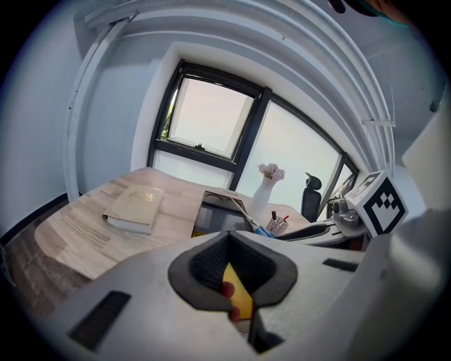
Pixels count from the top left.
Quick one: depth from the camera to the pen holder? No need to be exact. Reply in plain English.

The pen holder lies at roughly 0.42 meters from the camera.

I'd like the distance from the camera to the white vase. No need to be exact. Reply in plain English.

The photo places the white vase at a depth of 0.56 meters.

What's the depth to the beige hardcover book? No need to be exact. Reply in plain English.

The beige hardcover book lies at roughly 0.28 meters from the camera.

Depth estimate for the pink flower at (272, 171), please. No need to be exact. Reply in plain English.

In this image, the depth of the pink flower at (272, 171) is roughly 0.50 meters.

